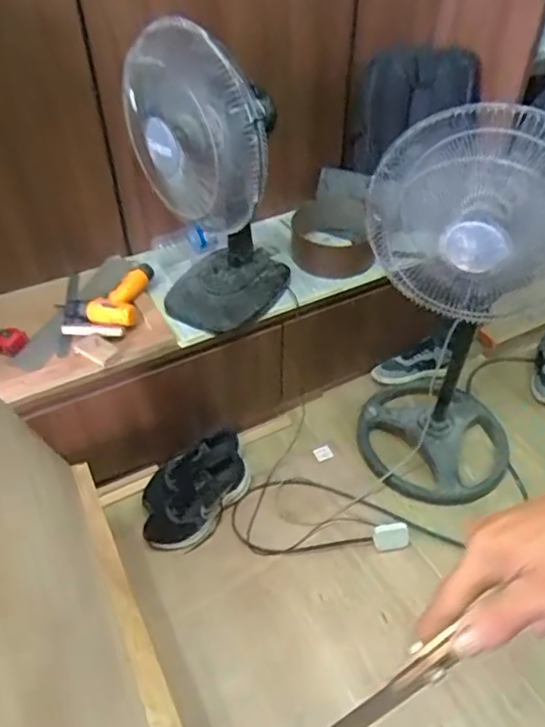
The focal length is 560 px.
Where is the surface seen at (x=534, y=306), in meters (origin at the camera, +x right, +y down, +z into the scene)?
(0.953, -0.208, 2.056)

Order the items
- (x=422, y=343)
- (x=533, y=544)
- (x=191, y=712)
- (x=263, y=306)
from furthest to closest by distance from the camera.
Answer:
(x=422, y=343)
(x=263, y=306)
(x=191, y=712)
(x=533, y=544)

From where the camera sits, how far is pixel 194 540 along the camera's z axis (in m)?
1.341

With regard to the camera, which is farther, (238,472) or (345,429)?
(345,429)

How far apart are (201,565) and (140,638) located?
15.60 inches

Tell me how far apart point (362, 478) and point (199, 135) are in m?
0.931

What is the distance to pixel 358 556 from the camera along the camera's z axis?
1.332m

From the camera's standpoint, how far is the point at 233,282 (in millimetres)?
1403

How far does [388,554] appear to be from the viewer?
1.333 meters

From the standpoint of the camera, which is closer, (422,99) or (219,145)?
(219,145)

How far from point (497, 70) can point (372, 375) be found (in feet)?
3.083

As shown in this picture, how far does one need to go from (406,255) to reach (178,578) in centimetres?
100.2

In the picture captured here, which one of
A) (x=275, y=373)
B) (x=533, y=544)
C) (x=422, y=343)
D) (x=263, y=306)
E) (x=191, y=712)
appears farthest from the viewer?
(x=422, y=343)

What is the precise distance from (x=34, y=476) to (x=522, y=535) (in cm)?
77.8

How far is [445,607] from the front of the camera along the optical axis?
15.26 inches

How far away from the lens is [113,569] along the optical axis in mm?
978

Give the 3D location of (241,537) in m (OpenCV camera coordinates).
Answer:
(-0.074, 0.420, 1.362)

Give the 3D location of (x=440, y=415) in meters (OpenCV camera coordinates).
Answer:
(0.455, 0.141, 1.534)

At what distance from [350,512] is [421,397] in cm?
42.5

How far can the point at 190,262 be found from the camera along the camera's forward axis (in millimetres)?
1557

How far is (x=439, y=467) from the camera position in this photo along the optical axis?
60.04 inches

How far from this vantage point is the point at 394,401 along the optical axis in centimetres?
168.2

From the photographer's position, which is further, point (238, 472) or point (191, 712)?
point (238, 472)
